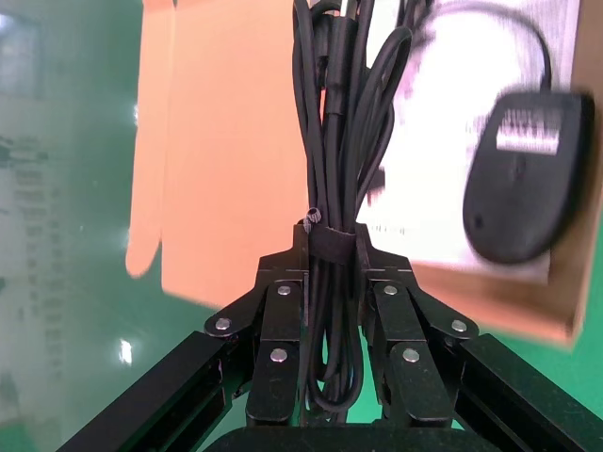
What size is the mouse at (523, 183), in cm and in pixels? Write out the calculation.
Physical size ≈ 10.3 cm
Opposite edges: (503, 264), (547, 91)
Size in the image = √((547 - 503)² + (264 - 91)²) = 179 px
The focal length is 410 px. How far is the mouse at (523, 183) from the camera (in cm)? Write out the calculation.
Depth = focal length × physical size / size in the image = 410 × 10.3 / 179 = 23.6 cm
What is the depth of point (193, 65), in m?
0.385
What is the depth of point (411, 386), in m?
0.085
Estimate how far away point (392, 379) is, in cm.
9.1
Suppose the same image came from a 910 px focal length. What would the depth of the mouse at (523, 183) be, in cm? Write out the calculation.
Depth = focal length × physical size / size in the image = 910 × 10.3 / 179 = 52.4 cm
